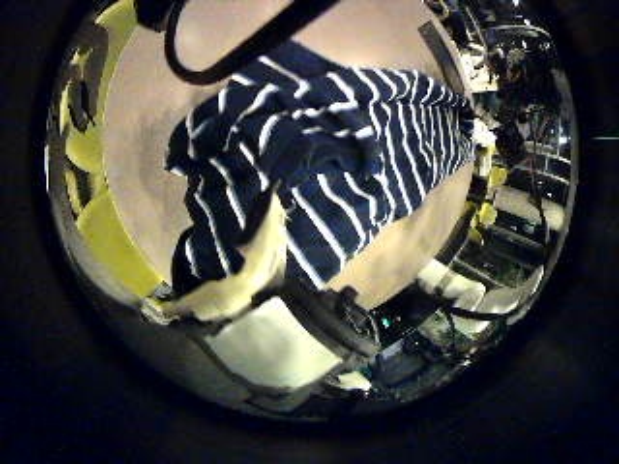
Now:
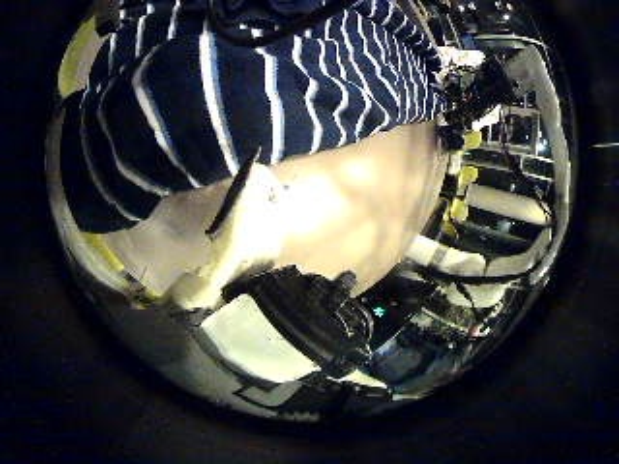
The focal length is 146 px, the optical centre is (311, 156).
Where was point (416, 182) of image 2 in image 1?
[425, 230]
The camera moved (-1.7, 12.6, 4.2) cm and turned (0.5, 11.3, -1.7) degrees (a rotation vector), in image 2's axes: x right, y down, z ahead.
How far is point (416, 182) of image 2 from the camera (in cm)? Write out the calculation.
In image 1: (425, 230)
Lens distortion: too large to triangulate
Estimated depth ~ 26.3 cm
